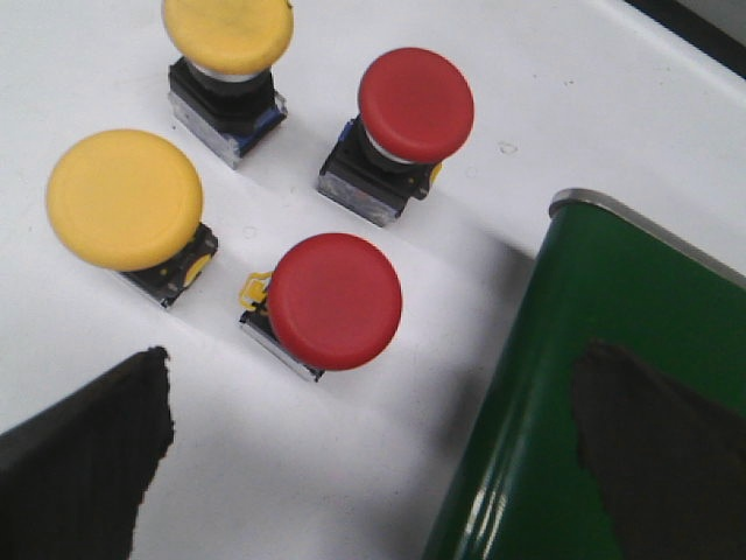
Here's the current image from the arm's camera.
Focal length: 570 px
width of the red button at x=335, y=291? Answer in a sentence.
From the image, the width of the red button at x=335, y=291 is estimated at 3.8 cm.
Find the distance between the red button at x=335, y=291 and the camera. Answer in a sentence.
The camera is separated from the red button at x=335, y=291 by 15.8 cm.
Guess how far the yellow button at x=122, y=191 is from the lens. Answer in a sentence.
The yellow button at x=122, y=191 has a depth from the camera of 15.1 cm.
